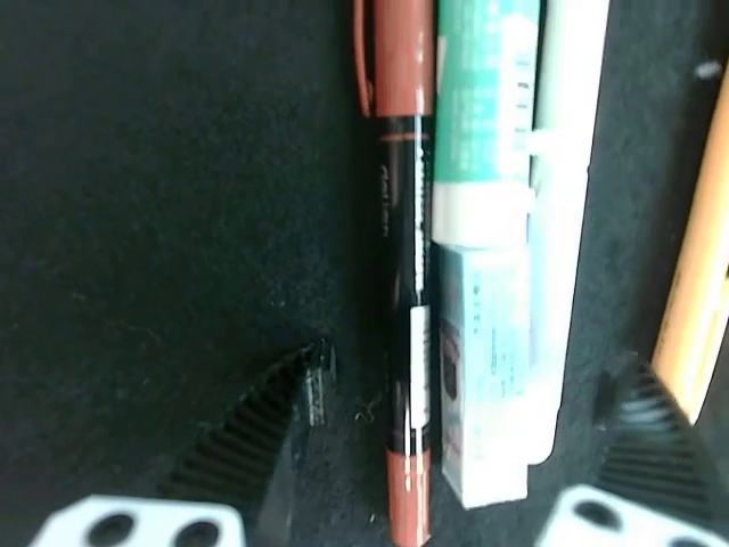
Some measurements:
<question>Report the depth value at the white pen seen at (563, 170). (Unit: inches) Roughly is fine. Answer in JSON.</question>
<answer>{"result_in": 5}</answer>
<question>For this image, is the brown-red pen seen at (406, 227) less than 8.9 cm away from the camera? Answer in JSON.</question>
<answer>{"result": false}</answer>
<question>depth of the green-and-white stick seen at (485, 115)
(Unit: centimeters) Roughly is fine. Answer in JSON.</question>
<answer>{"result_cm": 11}</answer>
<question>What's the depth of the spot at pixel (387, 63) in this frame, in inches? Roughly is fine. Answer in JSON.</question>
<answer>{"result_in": 4}</answer>
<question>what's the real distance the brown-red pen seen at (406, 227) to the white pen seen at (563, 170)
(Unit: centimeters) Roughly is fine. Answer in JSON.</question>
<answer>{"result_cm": 4}</answer>
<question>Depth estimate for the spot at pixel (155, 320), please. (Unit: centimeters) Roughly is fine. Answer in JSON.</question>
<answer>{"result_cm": 12}</answer>
